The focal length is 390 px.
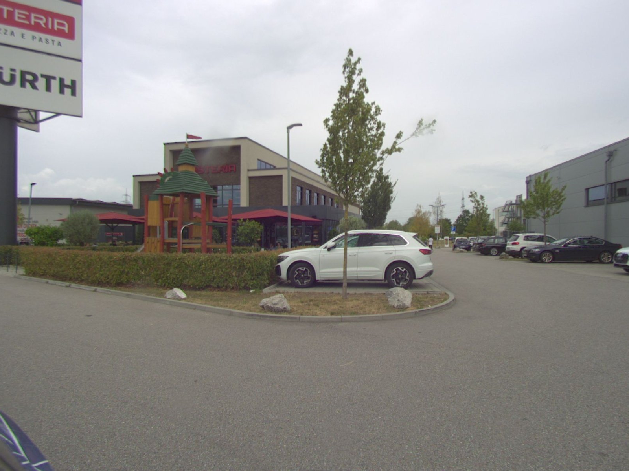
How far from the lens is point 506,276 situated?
47.4 ft

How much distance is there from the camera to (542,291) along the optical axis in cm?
1037

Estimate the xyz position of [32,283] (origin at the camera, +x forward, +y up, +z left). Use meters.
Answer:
(14.52, -1.71, 10.33)

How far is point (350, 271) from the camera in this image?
11350 millimetres

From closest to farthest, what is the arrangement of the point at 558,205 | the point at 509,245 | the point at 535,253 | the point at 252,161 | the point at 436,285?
the point at 436,285 < the point at 535,253 < the point at 558,205 < the point at 509,245 < the point at 252,161

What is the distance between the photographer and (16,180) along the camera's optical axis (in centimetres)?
2461

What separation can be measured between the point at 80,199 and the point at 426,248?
4300 cm

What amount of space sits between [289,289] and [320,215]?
14289mm

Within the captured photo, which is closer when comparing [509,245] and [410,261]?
[410,261]

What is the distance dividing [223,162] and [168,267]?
22.7 m

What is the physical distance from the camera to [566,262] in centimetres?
2156

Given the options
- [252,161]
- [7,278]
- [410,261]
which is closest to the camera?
[410,261]

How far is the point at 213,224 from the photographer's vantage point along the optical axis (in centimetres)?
1469

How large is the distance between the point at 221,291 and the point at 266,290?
54.1 inches

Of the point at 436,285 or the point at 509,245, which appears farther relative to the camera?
the point at 509,245

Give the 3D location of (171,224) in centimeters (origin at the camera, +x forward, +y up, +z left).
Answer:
(1736, 48, 629)

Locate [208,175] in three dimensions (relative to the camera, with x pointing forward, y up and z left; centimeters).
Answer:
(3324, 493, 891)

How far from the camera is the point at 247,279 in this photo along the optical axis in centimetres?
1107

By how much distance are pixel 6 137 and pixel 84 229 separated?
10.7 m

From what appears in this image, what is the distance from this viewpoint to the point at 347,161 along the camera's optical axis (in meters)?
8.88

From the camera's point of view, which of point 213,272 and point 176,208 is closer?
point 213,272

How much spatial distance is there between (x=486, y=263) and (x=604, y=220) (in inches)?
341

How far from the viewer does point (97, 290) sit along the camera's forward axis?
37.8 feet
